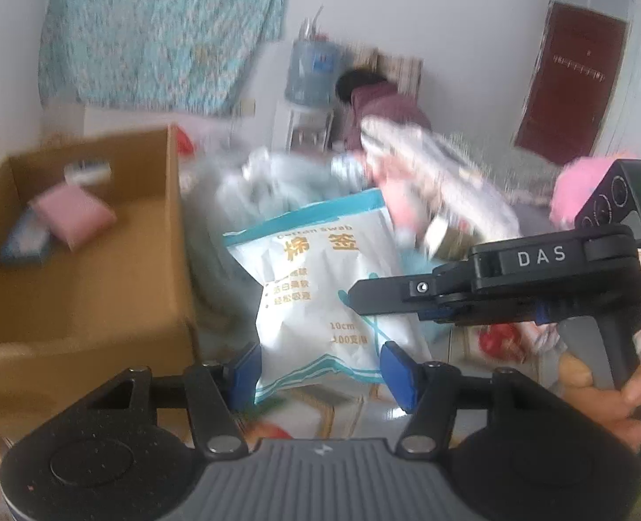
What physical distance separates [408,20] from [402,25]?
2.63 inches

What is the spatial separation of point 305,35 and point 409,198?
1.539 meters

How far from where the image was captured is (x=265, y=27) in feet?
4.864

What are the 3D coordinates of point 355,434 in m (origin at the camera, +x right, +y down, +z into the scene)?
(0.028, 0.141, 0.241)

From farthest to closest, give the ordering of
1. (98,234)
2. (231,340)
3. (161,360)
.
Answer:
(98,234) → (231,340) → (161,360)

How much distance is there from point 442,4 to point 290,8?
3.434ft

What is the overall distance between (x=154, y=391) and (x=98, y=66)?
192.2cm

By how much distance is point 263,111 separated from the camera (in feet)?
5.917

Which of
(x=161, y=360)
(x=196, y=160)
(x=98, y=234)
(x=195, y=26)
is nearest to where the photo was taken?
(x=161, y=360)

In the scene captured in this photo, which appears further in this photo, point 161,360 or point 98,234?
point 98,234

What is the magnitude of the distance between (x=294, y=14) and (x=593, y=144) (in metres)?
2.432

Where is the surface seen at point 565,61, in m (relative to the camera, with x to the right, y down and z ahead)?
(2.051, -1.717, 1.817)

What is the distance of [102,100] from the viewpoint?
1.342 meters

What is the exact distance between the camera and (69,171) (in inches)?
14.82

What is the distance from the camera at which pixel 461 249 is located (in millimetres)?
434

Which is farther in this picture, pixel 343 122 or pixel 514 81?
pixel 514 81

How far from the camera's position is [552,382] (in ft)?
1.016

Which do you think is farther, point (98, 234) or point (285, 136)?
point (285, 136)

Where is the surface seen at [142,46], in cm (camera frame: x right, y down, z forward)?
(-93.5, -113.6, 127.6)

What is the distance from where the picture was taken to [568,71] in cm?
182.8

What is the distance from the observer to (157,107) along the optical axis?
1.525 metres

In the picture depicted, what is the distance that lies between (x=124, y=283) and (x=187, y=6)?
1.719 meters

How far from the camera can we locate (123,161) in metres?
0.414
